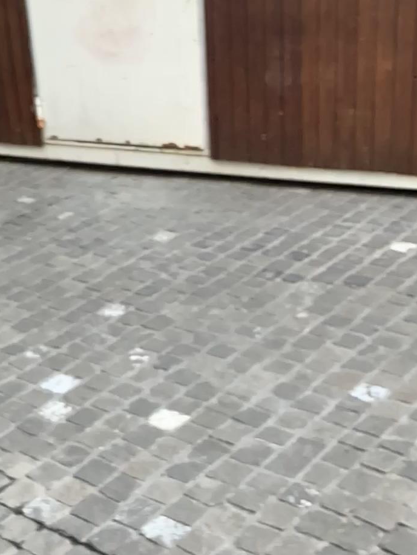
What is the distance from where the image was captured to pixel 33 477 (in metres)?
2.68

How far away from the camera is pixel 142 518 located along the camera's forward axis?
2491 millimetres

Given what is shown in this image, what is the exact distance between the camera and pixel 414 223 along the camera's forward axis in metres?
4.39

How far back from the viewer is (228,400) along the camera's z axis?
9.94ft

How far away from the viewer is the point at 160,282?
12.8 feet

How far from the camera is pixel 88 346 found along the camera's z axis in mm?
3408

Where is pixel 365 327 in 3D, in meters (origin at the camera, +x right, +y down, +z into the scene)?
(0.54, 0.18, 3.45)

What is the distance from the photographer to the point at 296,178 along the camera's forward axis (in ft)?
16.1

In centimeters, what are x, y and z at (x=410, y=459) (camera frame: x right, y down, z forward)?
(55, 50, 270)

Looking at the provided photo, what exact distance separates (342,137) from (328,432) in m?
2.17

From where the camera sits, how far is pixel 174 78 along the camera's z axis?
194 inches

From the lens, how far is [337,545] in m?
2.36

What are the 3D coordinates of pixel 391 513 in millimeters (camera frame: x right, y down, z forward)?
(460, 596, 2473)
